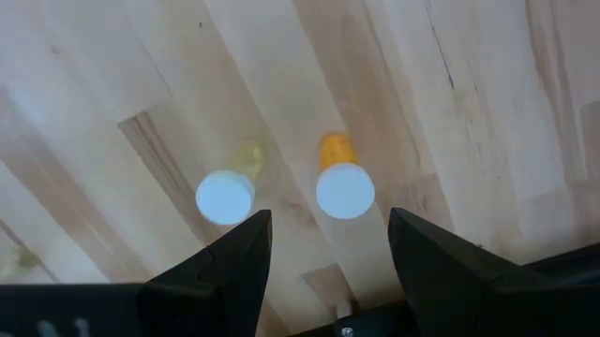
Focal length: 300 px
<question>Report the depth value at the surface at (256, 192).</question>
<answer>I'd estimate 20.8 centimetres.</answer>
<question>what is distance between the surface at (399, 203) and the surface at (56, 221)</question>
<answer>About 25.4 centimetres, straight-line.</answer>
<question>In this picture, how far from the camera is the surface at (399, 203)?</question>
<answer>Its depth is about 20.7 centimetres.</answer>
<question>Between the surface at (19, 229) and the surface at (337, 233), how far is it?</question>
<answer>~24.2 centimetres</answer>
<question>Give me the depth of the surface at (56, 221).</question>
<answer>22.5 centimetres, roughly.</answer>
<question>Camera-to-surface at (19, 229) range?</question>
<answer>Roughly 22.8 centimetres.</answer>
